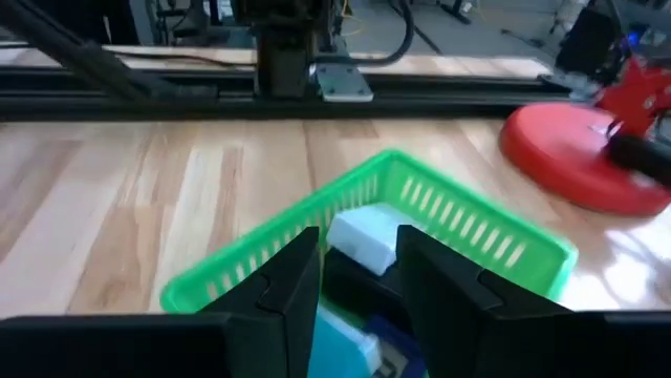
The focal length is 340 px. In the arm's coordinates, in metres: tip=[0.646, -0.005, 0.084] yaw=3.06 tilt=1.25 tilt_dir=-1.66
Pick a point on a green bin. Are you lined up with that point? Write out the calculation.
Green bin: at (451, 225)
Spot straight below the gripper: (357, 329)
Offset right in the image ≈ 0.060 m
Offset up in the image ≈ 0.071 m
Image right, in the arm's axes = (cos(yaw), sin(yaw)) = (cos(3.06), sin(3.06)) = (-0.997, 0.082)
Image up, in the arm's axes = (-sin(yaw), cos(yaw)) = (-0.082, -0.997)
Move = offset right * image right + offset up * image up = 0.060 * (-0.997, 0.082) + 0.071 * (-0.082, -0.997) = (-0.066, -0.066) m
New position = tip + move = (0.646, -0.005) + (-0.066, -0.066) = (0.580, -0.071) m
Length of the move = sqrt((-0.066)^2 + (-0.066)^2) = 0.093 m
Lined up (within 0.02 m)? 0.093 >= 0.02, so no
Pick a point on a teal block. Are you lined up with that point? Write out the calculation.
Teal block: at (338, 335)
Spot straight below the gripper: (357, 329)
Offset right in the image ≈ -0.008 m
Offset up in the image ≈ -0.004 m
Image right, in the arm's axes = (cos(yaw), sin(yaw)) = (cos(3.06), sin(3.06)) = (-0.997, 0.082)
Image up, in the arm's axes = (-sin(yaw), cos(yaw)) = (-0.082, -0.997)
Move = offset right * image right + offset up * image up = -0.008 * (-0.997, 0.082) + (-0.004) * (-0.082, -0.997) = (0.008, 0.003) m
New position = tip + move = (0.646, -0.005) + (0.008, 0.003) = (0.654, -0.002) m
Length of the move = sqrt(0.008^2 + 0.003^2) = 0.009 m
Lined up (within 0.02 m)? 0.009 < 0.02, so yes
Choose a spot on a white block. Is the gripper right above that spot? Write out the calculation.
White block: at (365, 236)
Spot straight below the gripper: (357, 329)
Offset right in the image ≈ 0.006 m
Offset up in the image ≈ 0.041 m
Image right, in the arm's axes = (cos(yaw), sin(yaw)) = (cos(3.06), sin(3.06)) = (-0.997, 0.082)
Image up, in the arm's axes = (-sin(yaw), cos(yaw)) = (-0.082, -0.997)
Move = offset right * image right + offset up * image up = 0.006 * (-0.997, 0.082) + 0.041 * (-0.082, -0.997) = (-0.009, -0.040) m
New position = tip + move = (0.646, -0.005) + (-0.009, -0.040) = (0.637, -0.045) m
Length of the move = sqrt((-0.009)^2 + (-0.040)^2) = 0.041 m
Lined up (within 0.02 m)? 0.041 >= 0.02, so no
